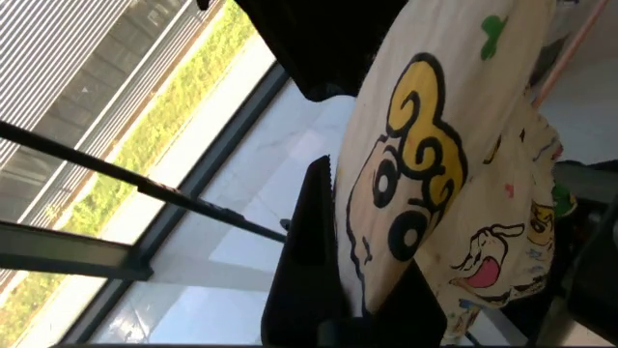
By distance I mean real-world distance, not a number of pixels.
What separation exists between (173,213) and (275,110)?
0.573 m

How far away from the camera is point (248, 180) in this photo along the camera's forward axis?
1.187 metres

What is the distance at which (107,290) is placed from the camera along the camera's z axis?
121.7cm

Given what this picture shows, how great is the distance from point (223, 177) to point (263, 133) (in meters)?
0.231

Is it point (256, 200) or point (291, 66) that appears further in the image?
point (256, 200)

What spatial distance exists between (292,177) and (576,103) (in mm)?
918

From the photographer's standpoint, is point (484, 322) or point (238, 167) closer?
point (484, 322)

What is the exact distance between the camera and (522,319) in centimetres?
65.1

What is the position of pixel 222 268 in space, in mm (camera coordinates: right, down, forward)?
(-289, 329, 1099)

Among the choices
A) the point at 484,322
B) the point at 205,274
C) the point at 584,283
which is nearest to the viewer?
the point at 584,283

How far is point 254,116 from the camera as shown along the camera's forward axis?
1.261 metres

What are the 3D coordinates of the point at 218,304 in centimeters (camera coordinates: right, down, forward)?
(-29.0, 43.7, 105.5)

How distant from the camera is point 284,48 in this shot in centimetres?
67.4

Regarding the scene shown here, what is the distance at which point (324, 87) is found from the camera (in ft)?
2.648

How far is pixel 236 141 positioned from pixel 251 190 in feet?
0.759

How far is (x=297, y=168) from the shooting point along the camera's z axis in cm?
111.8

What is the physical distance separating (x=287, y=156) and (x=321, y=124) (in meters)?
0.168

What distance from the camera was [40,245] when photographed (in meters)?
0.934

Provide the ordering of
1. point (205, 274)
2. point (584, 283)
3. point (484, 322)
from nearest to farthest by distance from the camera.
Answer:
point (584, 283), point (484, 322), point (205, 274)

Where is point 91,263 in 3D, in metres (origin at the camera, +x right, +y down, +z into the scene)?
(-0.685, 0.287, 1.006)

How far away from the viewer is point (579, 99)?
95.9 cm
